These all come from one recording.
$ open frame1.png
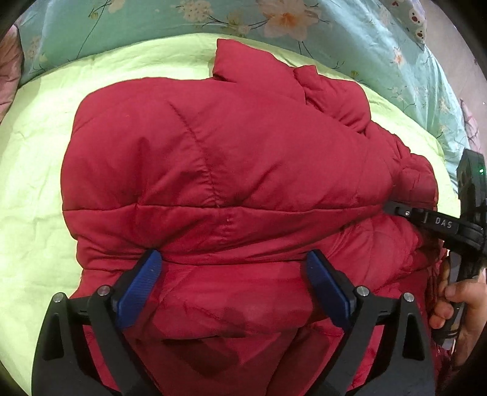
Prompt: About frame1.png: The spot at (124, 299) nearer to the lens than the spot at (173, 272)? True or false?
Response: True.

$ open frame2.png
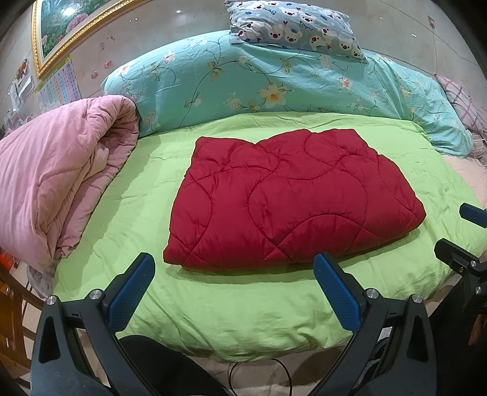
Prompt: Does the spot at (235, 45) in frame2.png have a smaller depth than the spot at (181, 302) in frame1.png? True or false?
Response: False.

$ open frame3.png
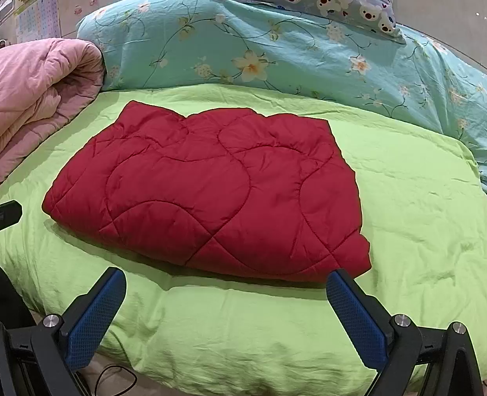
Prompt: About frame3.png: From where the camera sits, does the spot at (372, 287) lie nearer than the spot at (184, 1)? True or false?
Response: True.

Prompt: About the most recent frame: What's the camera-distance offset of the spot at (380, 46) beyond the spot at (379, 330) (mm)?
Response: ~471 millimetres.

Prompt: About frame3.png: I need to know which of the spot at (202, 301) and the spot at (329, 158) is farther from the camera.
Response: The spot at (329, 158).

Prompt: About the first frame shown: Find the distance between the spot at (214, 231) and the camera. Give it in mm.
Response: ~96 millimetres.

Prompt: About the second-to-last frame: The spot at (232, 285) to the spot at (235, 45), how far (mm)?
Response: ~708 millimetres.

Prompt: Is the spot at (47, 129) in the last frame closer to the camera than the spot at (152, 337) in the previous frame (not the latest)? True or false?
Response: False.

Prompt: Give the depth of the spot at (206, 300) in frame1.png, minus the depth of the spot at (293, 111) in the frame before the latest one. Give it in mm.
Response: -556 millimetres.

